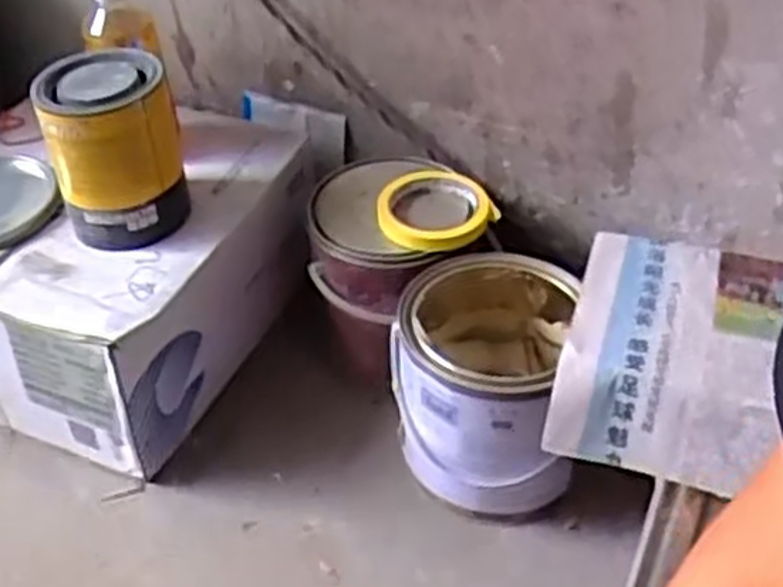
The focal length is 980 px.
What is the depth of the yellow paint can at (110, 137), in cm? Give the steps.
Opposite edges: (84, 51), (146, 247)
True size ≈ 17.9 cm
Apparent size = √((146 - 84)² + (247 - 51)²) = 206 px
Distance = focal length × true size / apparent size = 980 × 17.9 / 206 = 85.2 cm
